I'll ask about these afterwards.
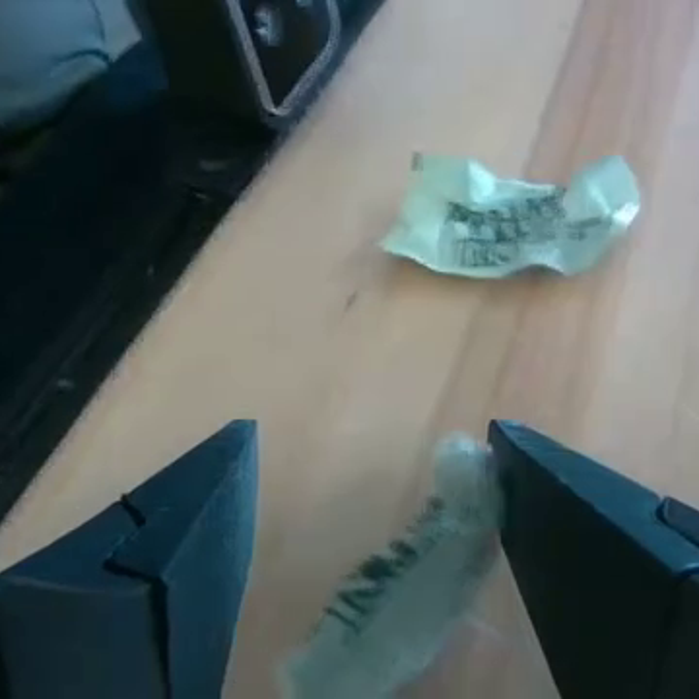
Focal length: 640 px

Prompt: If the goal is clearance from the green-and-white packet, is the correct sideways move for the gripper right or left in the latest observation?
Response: left

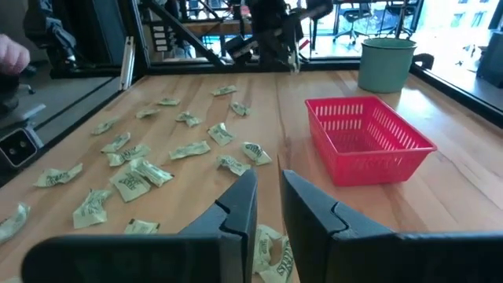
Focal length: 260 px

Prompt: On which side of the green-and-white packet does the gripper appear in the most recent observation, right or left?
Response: right

